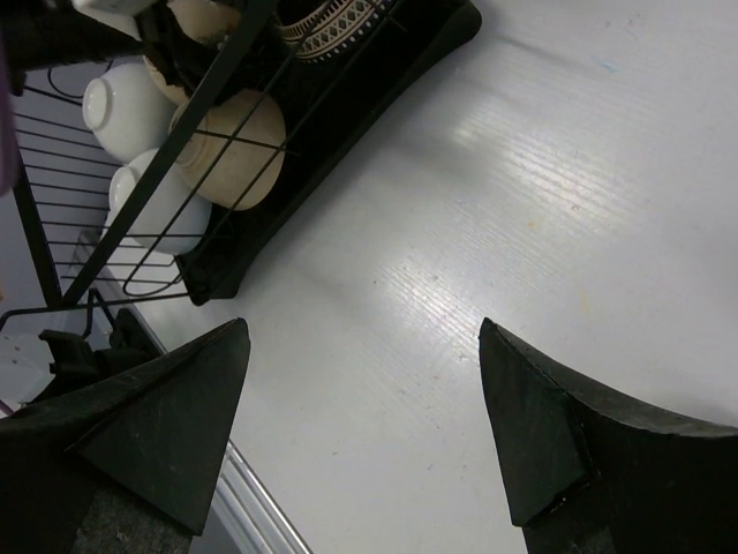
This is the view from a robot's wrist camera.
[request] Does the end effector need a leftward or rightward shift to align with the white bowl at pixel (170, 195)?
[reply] Left
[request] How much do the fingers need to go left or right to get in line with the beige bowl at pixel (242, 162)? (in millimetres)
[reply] Left by 110 millimetres
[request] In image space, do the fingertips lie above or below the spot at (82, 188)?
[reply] Below
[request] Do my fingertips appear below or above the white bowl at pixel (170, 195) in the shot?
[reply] Below
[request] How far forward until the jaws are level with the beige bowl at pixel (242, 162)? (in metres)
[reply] 0.233 metres
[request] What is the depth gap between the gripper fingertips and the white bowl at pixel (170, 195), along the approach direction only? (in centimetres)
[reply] 26.3 centimetres
